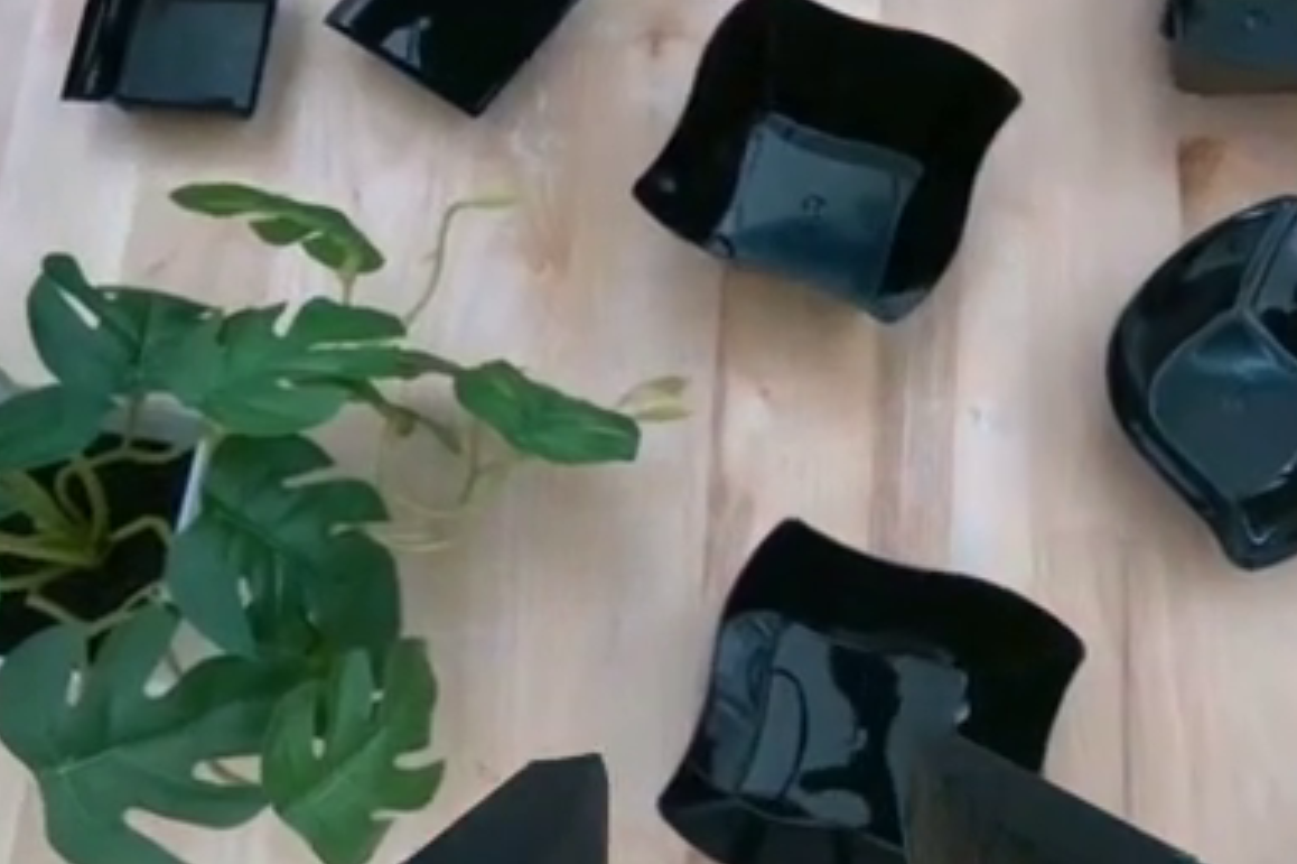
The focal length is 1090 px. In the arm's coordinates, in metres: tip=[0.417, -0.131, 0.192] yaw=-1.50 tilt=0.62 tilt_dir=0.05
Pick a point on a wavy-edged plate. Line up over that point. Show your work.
Wavy-edged plate: pixel (855, 711)
Spot straight below the gripper: (677, 835)
Offset right in the picture ≈ 0.050 m
Offset up in the picture ≈ 0.034 m
Picture right, in the arm's axes = (cos(yaw), sin(yaw)) = (cos(-1.50), sin(-1.50)) = (0.071, -0.997)
Picture up, in the arm's axes = (-sin(yaw), cos(yaw)) = (0.997, 0.071)
Move = offset right * picture right + offset up * picture up = 0.050 * (0.071, -0.997) + 0.034 * (0.997, 0.071) = (0.037, -0.047) m
Target = tip + move = (0.417, -0.131) + (0.037, -0.047) = (0.454, -0.178) m
Length of the move = sqrt(0.037^2 + (-0.047)^2) = 0.060 m
Lined up before moving (within 0.02 m)? 0.060 >= 0.02, so no
